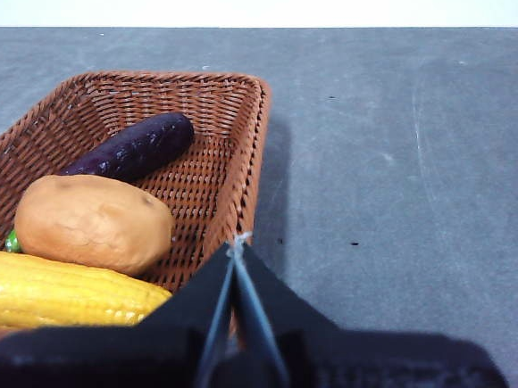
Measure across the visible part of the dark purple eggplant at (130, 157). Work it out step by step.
Physical span ~ 4.0 cm
Edge pixels: (118, 133), (140, 178)
Span in the image = sqrt((140 - 118)**2 + (178 - 133)**2) = 50 px
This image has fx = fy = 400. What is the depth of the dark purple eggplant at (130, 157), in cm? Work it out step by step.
Depth = focal length * physical span / span in the image = 400 * 4.0 / 50 = 32.0 cm
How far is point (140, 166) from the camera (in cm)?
31.4
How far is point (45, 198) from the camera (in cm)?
22.4
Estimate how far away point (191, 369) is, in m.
0.062
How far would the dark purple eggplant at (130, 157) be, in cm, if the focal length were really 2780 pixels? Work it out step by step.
Depth = focal length * physical span / span in the image = 2780 * 4.0 / 50 = 222.4 cm
